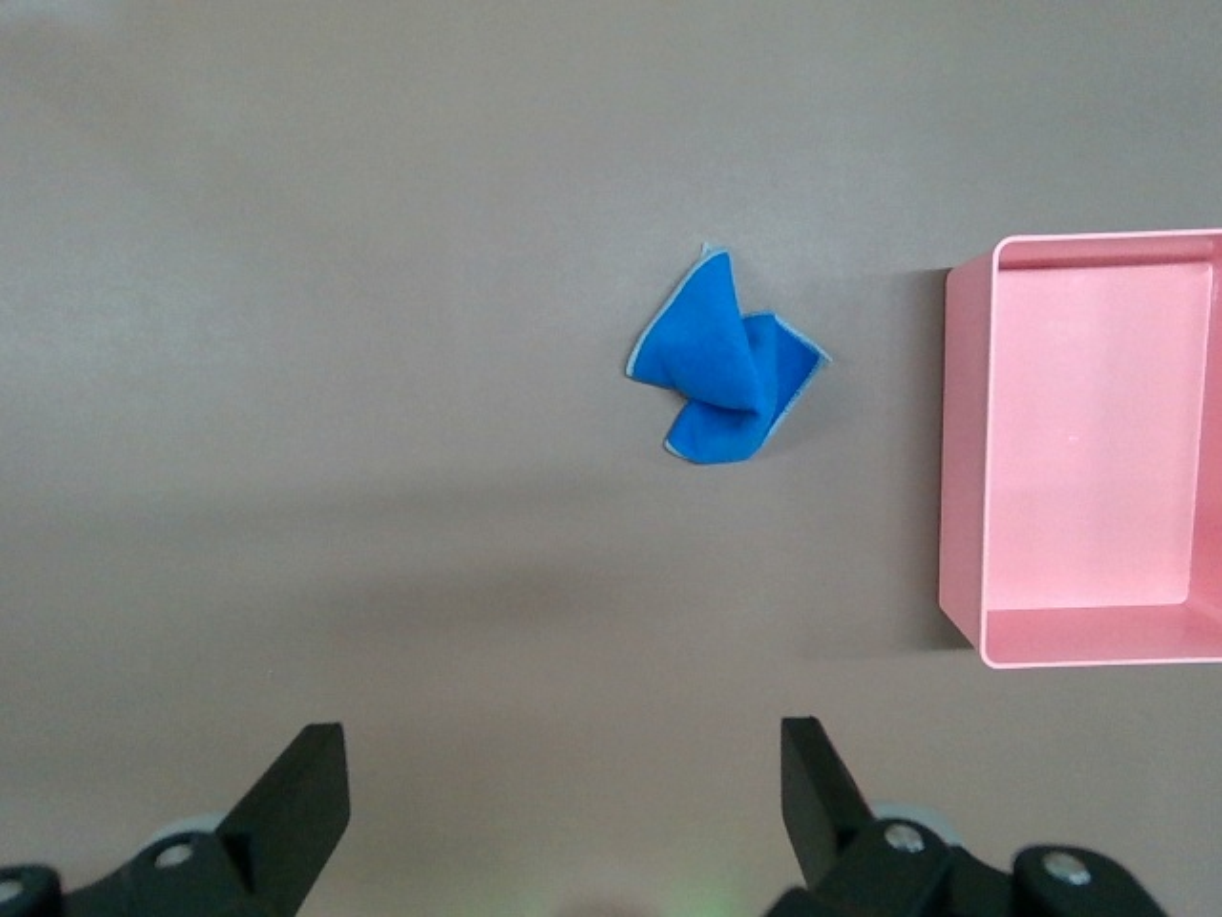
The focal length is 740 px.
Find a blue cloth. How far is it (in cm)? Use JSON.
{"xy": [739, 371], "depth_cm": 55.6}
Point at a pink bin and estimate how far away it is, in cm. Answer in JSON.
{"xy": [1083, 339], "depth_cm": 62.4}
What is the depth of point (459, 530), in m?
0.658
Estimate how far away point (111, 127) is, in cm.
61.6
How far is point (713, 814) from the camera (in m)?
0.691
